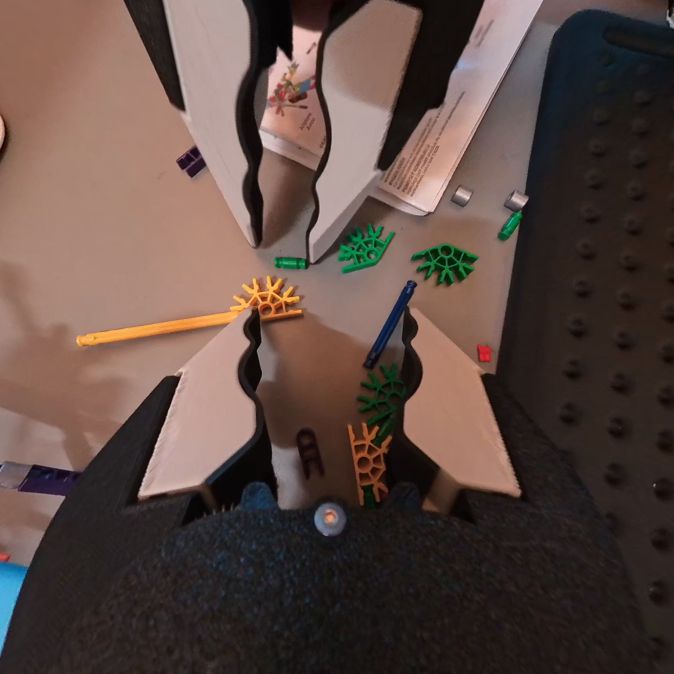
**Question:** Report the depth value at the spot at (570, 449). Use a full sentence.
**Answer:** The camera is separated from the spot at (570, 449) by 13.2 cm.

**Question:** distance from the spot at (123, 64) to the spot at (570, 449)? Use a full sentence.
**Answer:** The spot at (570, 449) lies at a distance from the spot at (123, 64) of about 33.8 cm.

**Question:** How far into the scene is the spot at (642, 83), counting from the camera? Use a full sentence.
**Answer:** In camera coordinates, the spot at (642, 83) has a depth of 17.1 cm.

